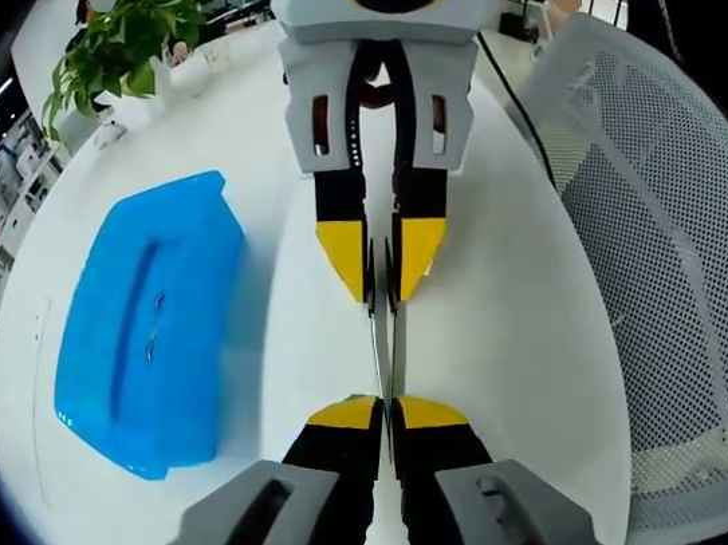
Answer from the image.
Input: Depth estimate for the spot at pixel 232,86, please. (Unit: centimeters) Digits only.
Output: 37.5
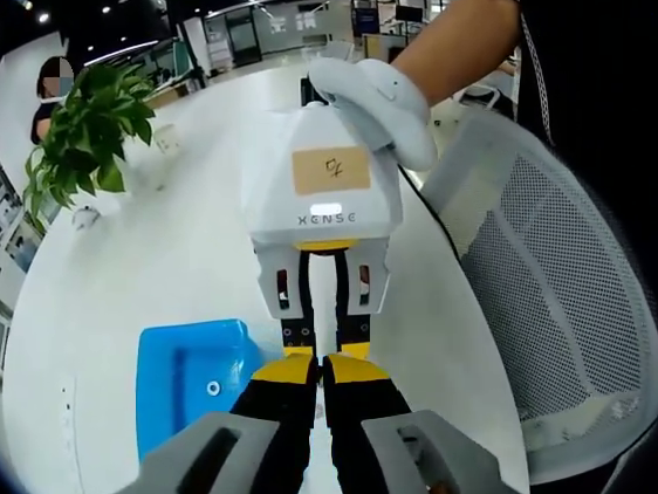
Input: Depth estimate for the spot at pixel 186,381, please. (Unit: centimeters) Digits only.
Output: 20.0
